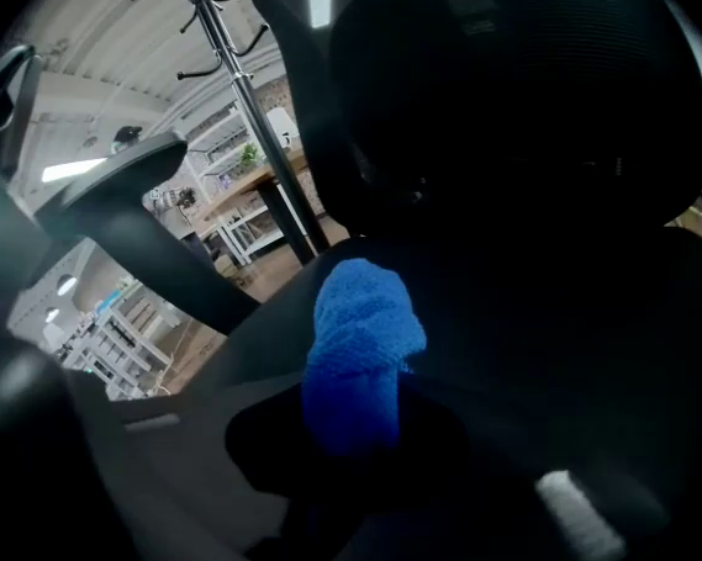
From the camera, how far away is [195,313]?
17.3cm

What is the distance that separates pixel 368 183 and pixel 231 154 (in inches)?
102.48

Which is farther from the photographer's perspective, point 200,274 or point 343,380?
point 200,274

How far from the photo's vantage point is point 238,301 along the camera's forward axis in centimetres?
20.9

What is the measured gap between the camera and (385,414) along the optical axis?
0.216 feet

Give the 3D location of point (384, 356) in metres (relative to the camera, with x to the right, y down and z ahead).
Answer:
(0.013, 0.030, 0.070)

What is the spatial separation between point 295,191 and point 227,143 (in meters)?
2.893

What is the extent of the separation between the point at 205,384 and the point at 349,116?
11.25 inches

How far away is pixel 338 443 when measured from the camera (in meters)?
0.065

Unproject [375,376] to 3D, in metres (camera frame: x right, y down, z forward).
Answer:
(0.010, 0.038, 0.069)

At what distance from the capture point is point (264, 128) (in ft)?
1.166

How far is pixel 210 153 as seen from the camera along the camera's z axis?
2099 mm

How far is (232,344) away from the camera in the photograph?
0.156 meters

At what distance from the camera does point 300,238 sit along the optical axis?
938 millimetres

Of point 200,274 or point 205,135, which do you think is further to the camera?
point 205,135

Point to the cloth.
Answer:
(363, 333)

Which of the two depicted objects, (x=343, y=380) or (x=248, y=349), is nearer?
(x=343, y=380)

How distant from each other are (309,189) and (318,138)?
2.714m
